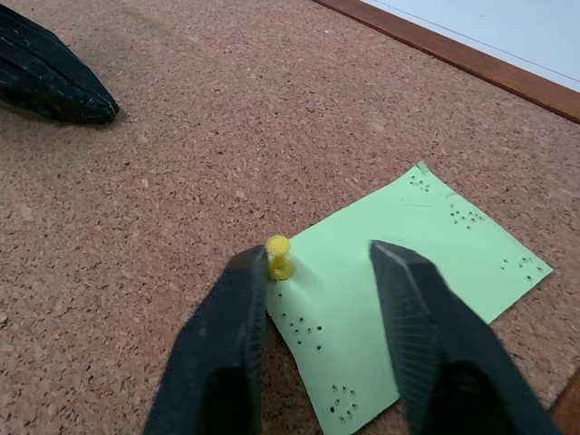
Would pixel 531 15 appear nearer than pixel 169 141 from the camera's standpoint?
No

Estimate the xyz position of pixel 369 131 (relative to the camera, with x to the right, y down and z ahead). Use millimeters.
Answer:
(34, -35, 145)

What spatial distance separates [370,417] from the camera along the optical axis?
8.3cm

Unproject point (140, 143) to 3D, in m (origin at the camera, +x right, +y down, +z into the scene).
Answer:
(-0.059, -0.030, 0.144)

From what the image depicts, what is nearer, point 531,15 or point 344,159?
point 344,159

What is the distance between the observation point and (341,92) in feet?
0.53

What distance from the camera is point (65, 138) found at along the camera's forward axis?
0.15 m

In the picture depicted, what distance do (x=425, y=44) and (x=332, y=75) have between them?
5.7 centimetres

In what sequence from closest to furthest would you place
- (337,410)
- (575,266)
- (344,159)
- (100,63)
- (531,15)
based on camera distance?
1. (337,410)
2. (575,266)
3. (344,159)
4. (100,63)
5. (531,15)

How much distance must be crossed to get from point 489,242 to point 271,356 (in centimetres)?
7.6

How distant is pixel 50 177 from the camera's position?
133 mm

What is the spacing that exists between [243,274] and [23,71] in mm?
129

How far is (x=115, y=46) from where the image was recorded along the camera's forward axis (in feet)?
0.64

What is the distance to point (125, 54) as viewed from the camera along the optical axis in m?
0.19

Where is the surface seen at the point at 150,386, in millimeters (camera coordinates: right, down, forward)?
(-33, 42, 88)

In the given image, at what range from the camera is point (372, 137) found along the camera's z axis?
0.14 metres

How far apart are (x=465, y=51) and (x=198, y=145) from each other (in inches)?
5.63

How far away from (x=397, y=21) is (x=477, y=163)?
0.370 ft

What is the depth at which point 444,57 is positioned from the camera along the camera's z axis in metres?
0.18

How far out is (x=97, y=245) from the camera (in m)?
0.11

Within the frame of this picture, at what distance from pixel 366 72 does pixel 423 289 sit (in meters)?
0.13

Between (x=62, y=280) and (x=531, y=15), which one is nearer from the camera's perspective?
(x=62, y=280)

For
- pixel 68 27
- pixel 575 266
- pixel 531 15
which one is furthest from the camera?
pixel 531 15
